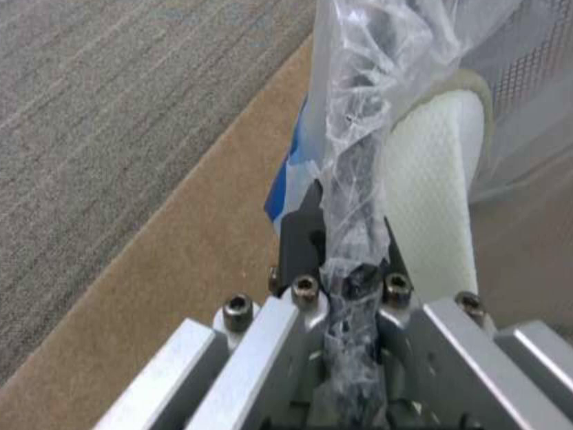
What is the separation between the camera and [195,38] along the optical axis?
0.642 m

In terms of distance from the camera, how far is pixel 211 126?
56.7 cm

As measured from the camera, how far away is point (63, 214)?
48.0cm

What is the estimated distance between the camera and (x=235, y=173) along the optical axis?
1.753ft

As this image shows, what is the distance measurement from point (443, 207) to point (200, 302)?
366mm

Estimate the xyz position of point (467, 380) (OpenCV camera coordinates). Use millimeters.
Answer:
(39, 26, 71)

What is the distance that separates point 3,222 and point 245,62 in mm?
414

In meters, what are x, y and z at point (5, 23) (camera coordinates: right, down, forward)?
(-0.491, -0.252, 0.601)

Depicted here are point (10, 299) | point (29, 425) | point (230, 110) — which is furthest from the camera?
point (230, 110)

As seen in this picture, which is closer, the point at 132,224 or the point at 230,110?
the point at 132,224

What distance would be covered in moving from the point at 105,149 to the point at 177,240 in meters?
0.167

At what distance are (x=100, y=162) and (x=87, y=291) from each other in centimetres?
15.5

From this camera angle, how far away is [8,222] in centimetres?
46.7

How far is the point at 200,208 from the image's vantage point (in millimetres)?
505

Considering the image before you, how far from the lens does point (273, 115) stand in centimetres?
58.8

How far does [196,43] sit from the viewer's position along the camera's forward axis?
0.639 metres

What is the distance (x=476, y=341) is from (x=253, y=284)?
0.409m

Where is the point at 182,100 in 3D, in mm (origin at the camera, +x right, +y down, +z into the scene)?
(-176, -147, 581)

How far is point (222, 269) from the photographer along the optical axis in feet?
1.560

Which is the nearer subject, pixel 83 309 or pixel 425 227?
pixel 425 227

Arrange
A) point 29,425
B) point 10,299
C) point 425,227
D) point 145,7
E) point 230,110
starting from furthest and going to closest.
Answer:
point 145,7 > point 230,110 > point 10,299 > point 29,425 > point 425,227

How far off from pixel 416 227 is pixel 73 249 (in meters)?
0.465

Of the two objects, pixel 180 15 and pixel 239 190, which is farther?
pixel 180 15
